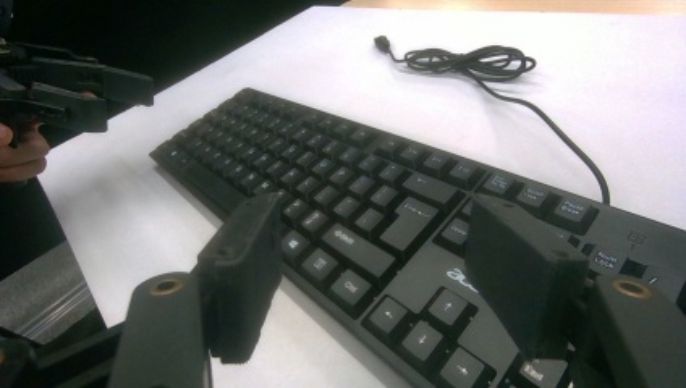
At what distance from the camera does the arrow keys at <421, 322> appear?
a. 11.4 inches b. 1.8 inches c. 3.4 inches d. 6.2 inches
d
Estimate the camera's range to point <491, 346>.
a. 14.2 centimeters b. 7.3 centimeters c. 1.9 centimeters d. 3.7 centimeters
a
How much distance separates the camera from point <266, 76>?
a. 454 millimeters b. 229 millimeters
a
